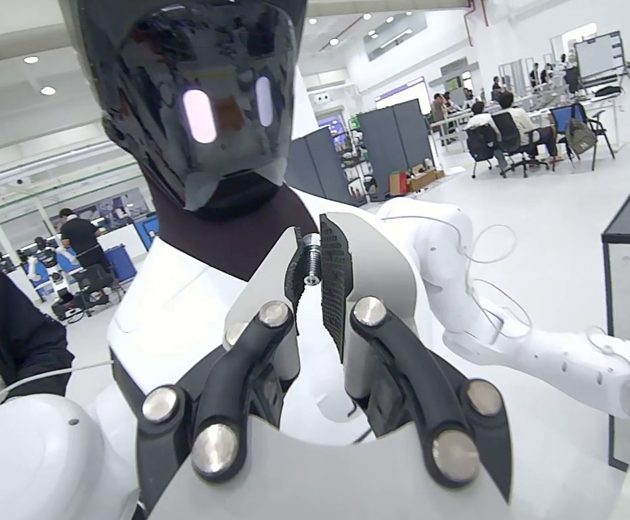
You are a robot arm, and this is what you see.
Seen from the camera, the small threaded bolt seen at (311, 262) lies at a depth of 12.7 centimetres.
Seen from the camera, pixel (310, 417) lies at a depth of 23.8 centimetres.
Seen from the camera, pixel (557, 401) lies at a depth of 125.9 centimetres.
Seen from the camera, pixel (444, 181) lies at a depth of 471.4 centimetres.
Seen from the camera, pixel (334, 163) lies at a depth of 415.4 centimetres.
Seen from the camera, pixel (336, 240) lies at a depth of 11.4 centimetres.
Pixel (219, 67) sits 20.4 centimetres from the camera.
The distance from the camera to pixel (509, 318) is 55.6 centimetres.
